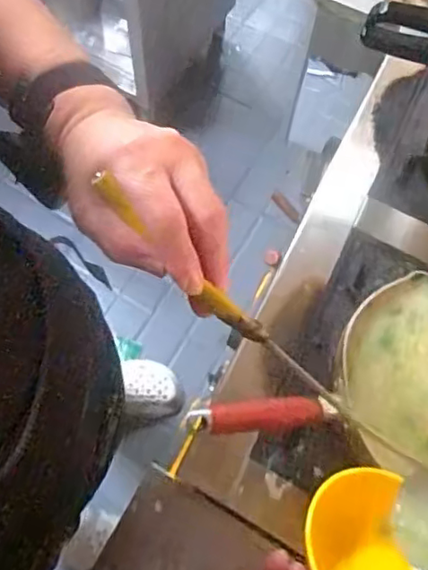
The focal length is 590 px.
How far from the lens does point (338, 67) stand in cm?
103.1

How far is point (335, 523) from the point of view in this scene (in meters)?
0.466

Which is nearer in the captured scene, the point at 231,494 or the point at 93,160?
the point at 93,160

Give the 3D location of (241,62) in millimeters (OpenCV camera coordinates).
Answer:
(79, -628, 1590)

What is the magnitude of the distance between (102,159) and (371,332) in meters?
0.381

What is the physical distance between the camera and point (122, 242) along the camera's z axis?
1.098ft

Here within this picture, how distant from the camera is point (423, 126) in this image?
76.1cm

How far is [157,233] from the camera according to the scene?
0.323 metres

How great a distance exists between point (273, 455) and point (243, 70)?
121.2 centimetres

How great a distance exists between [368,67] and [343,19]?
0.330ft

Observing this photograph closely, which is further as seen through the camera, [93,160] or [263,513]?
[263,513]

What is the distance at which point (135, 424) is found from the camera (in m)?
1.324

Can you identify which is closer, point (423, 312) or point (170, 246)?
point (170, 246)

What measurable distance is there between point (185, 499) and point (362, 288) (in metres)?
0.296

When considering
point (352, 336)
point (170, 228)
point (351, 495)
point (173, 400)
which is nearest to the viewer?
point (170, 228)

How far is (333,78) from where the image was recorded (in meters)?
1.061

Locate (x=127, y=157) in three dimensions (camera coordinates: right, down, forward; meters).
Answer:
(-0.048, -0.072, 0.320)

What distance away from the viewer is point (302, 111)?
46.18 inches

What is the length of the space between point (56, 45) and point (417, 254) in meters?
0.497

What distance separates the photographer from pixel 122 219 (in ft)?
1.086

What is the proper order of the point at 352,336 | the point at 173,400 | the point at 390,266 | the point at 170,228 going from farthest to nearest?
1. the point at 173,400
2. the point at 390,266
3. the point at 352,336
4. the point at 170,228

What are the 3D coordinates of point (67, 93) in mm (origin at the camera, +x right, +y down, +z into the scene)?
(-98, -129, 378)

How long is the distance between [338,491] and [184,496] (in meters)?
0.244
